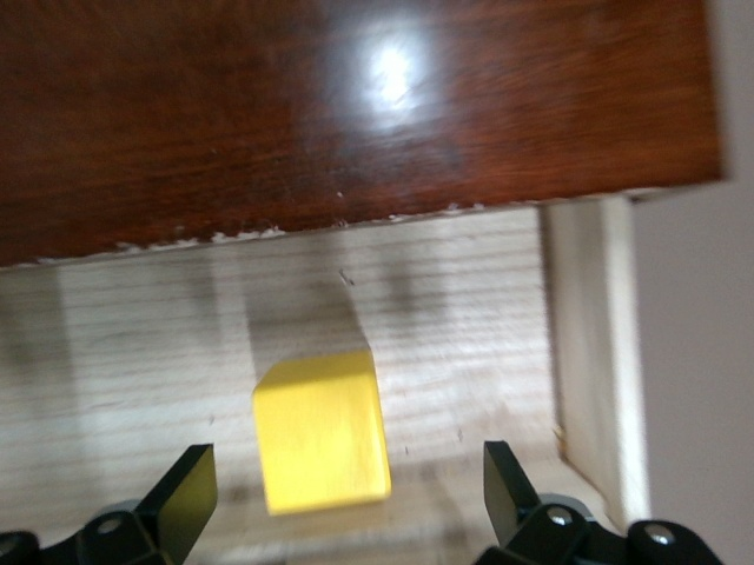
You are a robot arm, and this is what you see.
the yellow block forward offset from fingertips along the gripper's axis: 1.7 centimeters
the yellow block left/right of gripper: left
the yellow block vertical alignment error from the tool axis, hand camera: 0.6 centimeters up
